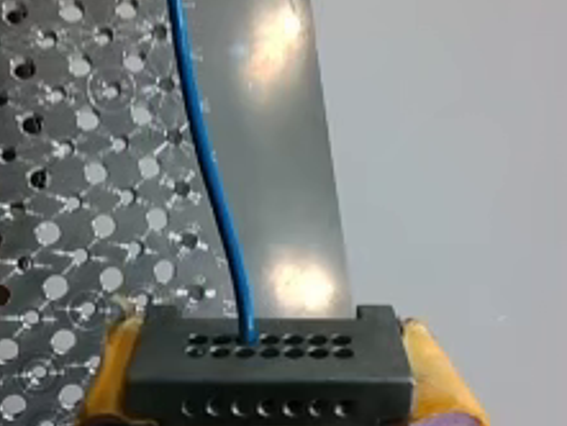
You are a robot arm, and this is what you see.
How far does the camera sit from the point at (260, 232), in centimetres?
29.8
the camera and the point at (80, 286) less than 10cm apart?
No.
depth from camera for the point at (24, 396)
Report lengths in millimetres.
270
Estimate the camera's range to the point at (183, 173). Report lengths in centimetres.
29.1
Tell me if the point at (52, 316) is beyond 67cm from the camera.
No.
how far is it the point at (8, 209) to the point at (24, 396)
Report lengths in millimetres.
67
